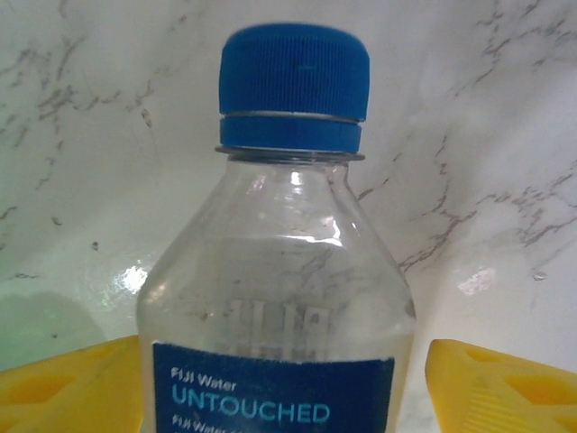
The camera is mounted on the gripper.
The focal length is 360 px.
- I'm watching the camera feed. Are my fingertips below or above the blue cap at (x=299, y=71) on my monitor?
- Below.
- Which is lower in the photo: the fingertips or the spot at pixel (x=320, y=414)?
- The spot at pixel (x=320, y=414).
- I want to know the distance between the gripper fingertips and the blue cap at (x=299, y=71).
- ~69 millimeters.
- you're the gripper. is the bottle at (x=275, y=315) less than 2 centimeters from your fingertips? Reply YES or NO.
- NO.
